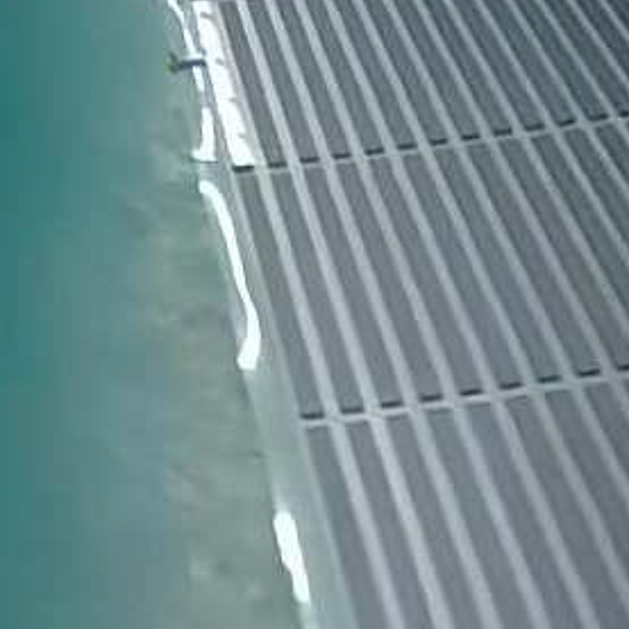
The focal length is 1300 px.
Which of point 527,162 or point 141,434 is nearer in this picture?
point 141,434

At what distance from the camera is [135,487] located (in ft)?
0.676

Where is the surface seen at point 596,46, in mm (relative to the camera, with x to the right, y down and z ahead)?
(60, -58, 282)

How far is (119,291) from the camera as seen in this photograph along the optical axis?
23.3 centimetres

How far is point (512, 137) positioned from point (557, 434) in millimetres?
74

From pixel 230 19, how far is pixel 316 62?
2.4 cm

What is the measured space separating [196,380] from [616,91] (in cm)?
11.1

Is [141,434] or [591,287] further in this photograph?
[591,287]

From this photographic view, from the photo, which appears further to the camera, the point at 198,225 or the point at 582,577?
the point at 198,225

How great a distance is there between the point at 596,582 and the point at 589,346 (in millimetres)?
44

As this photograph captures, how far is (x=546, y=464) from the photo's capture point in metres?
0.209

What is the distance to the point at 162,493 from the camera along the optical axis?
204 millimetres

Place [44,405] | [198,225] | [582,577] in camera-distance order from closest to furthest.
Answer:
[582,577] < [44,405] < [198,225]

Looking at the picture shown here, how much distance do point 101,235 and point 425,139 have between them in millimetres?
68

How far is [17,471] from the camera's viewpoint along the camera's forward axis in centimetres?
21.1

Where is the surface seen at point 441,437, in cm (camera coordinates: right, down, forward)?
(2.0, 1.9, 21.1)

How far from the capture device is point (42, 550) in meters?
0.200

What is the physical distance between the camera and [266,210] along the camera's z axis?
0.247 metres

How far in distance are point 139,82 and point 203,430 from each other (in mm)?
99

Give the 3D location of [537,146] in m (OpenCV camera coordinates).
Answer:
(0.044, -0.033, 0.261)

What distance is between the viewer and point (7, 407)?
218 millimetres

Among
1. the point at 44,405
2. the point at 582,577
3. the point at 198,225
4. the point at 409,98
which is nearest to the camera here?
the point at 582,577

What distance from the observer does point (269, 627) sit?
0.185 metres
